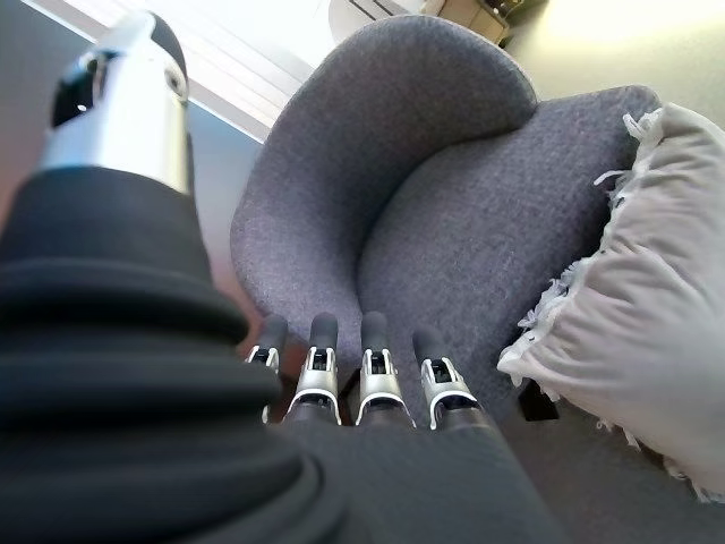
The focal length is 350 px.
Between the cushion seen at (x=633, y=306) and the point at (x=511, y=238), the one that lies farther from the camera is the point at (x=511, y=238).
Straight-line distance, the point at (x=322, y=401) to the cushion seen at (x=633, y=306): 0.471 metres.
The camera sees the point at (x=624, y=354) at a depth of 0.412 metres.
From the lens, the point at (x=688, y=145) is about 0.433 metres away.
The z-distance from the camera to the point at (x=441, y=393) is 0.105 metres.
The distance between the lens and the point at (x=633, y=377) is 0.410 metres.
The straight-line distance between the point at (x=624, y=354) and the point at (x=589, y=309) is 0.058 metres.
The point at (x=589, y=309) has a depth from the camera of 0.441 metres.
